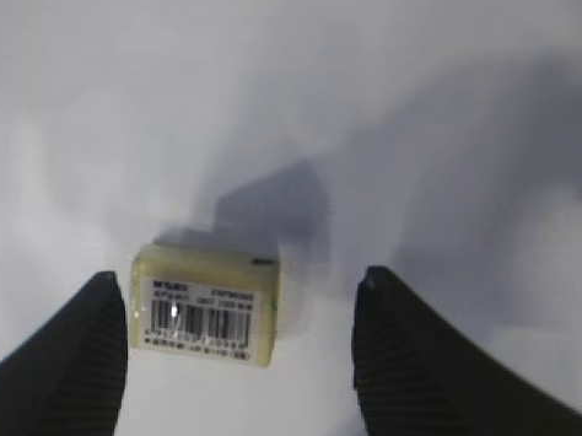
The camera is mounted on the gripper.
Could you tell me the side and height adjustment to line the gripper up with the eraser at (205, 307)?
Jog 0.01 m left and 0.01 m down.
